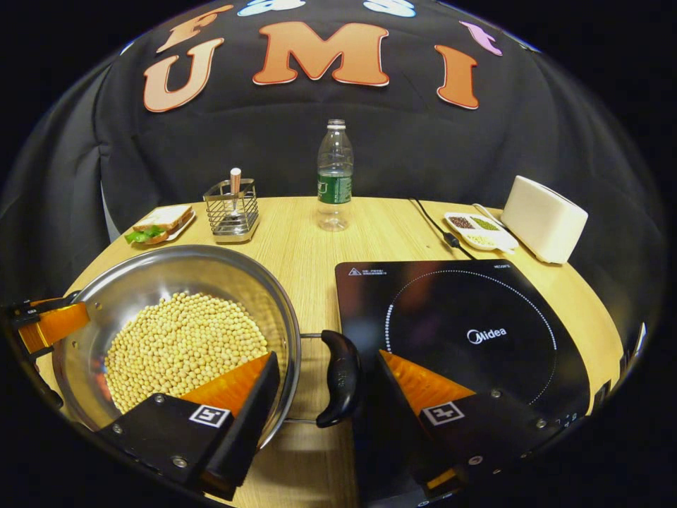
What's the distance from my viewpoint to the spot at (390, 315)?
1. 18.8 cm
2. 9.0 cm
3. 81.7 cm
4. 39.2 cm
1.
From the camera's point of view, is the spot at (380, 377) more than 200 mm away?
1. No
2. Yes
1.
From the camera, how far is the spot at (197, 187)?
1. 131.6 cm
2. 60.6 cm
2.
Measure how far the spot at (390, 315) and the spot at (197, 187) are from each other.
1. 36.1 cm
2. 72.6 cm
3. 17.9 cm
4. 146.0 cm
2.
